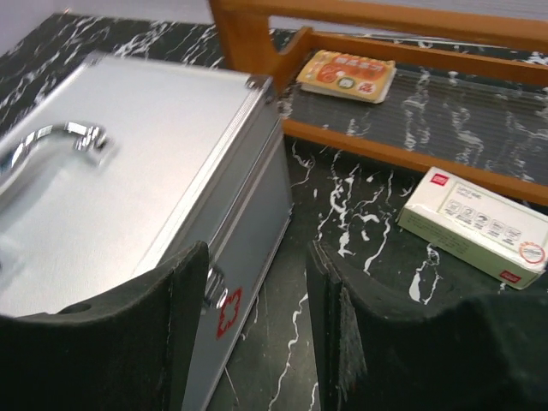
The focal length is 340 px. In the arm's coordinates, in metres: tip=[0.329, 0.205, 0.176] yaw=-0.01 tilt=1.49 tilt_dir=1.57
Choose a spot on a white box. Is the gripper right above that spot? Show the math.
White box: pixel (488, 230)
Going straight down, the gripper lands at: (294, 337)
Offset right in the image ≈ 0.164 m
Offset up in the image ≈ 0.066 m
Image right, in the arm's axes = (cos(yaw), sin(yaw)) = (cos(-0.01), sin(-0.01)) = (1.000, -0.010)
Image up, in the arm's axes = (-sin(yaw), cos(yaw)) = (0.010, 1.000)
Move = offset right * image right + offset up * image up = 0.164 * (1.000, -0.010) + 0.066 * (0.010, 1.000) = (0.165, 0.064) m
Target = tip + move = (0.329, 0.205) + (0.165, 0.064) = (0.494, 0.269) m
Length of the move = sqrt(0.165^2 + 0.064^2) = 0.177 m
Lined up (within 0.02 m)? 0.177 >= 0.02, so no
